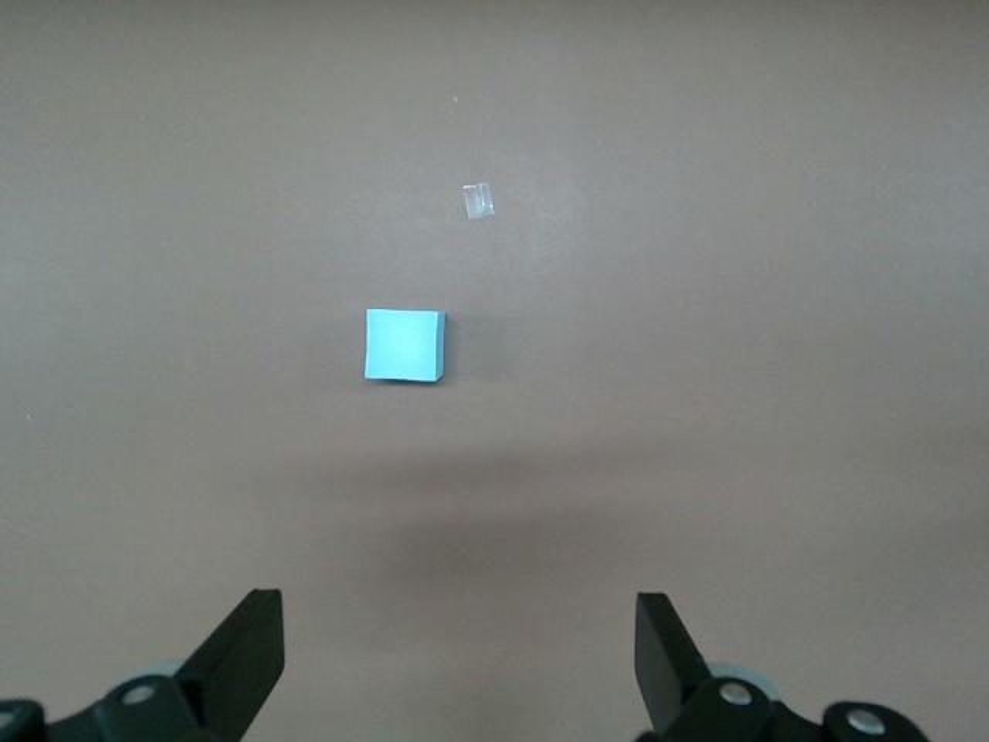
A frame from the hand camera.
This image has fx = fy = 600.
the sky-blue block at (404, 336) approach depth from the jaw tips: 367 millimetres.
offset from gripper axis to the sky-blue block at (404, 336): Left by 74 millimetres; up by 67 millimetres.
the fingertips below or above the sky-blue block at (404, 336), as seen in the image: Below.
